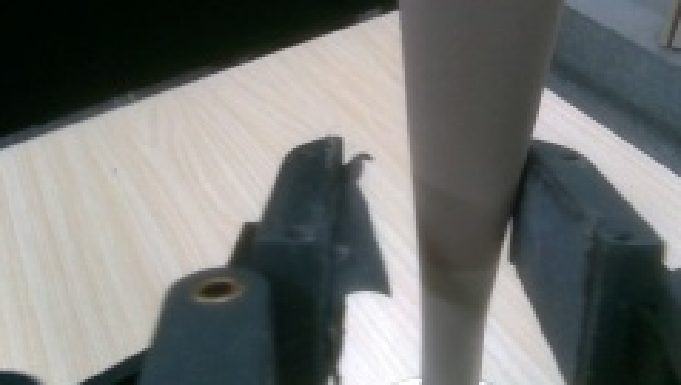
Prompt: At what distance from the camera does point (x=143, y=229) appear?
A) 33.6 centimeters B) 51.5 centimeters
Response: B

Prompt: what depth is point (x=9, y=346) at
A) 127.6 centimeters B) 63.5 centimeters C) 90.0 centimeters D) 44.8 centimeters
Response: D

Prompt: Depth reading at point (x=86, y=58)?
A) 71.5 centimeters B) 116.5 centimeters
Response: A

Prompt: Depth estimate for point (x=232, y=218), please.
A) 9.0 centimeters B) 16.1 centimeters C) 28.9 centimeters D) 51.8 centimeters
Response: D

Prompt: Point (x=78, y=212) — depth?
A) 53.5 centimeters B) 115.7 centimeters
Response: A

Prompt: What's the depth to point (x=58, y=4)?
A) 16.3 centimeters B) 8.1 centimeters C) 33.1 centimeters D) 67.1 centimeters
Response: D

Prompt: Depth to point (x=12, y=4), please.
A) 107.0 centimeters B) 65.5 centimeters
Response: B

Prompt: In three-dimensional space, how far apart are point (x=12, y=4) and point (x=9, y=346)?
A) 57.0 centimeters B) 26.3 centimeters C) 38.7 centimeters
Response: C

